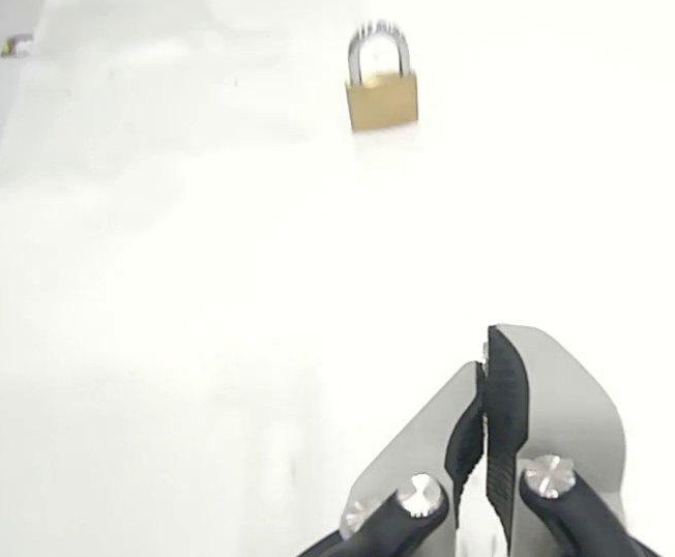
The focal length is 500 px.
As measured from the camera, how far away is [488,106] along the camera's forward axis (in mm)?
350

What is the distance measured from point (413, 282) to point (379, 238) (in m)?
0.04

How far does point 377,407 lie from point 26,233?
0.24m

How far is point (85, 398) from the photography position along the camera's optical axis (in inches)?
9.98

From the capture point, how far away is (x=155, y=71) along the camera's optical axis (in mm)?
426

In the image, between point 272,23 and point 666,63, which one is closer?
point 666,63

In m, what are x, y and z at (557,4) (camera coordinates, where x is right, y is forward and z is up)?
(0.191, 0.429, 0.241)

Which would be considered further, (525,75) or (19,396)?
(525,75)

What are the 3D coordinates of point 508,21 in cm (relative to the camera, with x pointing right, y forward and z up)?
(14.3, 41.7, 21.4)

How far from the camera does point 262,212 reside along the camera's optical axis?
0.31 m

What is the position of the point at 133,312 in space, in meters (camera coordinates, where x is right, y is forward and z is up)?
(-0.101, 0.281, -0.017)

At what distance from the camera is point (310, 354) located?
24.6 centimetres

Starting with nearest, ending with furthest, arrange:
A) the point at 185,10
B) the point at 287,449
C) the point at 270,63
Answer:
the point at 287,449
the point at 270,63
the point at 185,10

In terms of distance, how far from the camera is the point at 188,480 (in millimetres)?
217

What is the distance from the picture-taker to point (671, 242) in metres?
0.25

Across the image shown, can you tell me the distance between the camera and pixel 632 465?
7.16 inches

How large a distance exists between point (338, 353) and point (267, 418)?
44mm

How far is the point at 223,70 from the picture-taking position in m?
0.41

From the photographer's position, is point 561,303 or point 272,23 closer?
point 561,303

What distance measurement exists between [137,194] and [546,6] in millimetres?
360

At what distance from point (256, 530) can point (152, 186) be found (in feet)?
0.74

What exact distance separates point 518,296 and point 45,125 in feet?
1.14

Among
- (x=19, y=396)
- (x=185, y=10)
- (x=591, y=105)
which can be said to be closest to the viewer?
(x=19, y=396)
